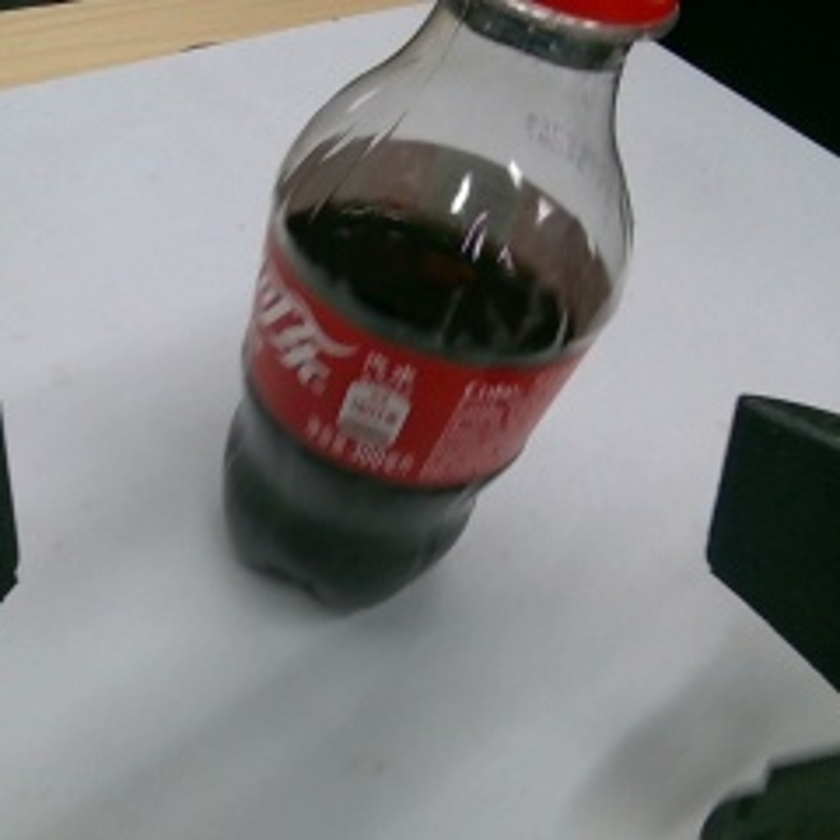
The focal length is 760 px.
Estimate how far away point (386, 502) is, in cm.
15.1
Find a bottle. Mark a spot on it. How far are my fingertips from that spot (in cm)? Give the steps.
Where the fingertips would meet: at (376, 471), depth ≈ 11.4 cm
Bottle: at (449, 236), depth ≈ 11.9 cm
Forward = object depth − fingertip depth = 11.9 − 11.4 = 0.5 cm
Right of the fingertips ≈ 1.2 cm
Down from the fingertips ≈ -3.6 cm
Distance = √(forward² + right² + down²) = √(0.5² + 1.2² + (-3.6)²) = 3.8 cm
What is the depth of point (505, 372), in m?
0.127
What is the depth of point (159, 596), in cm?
18.5
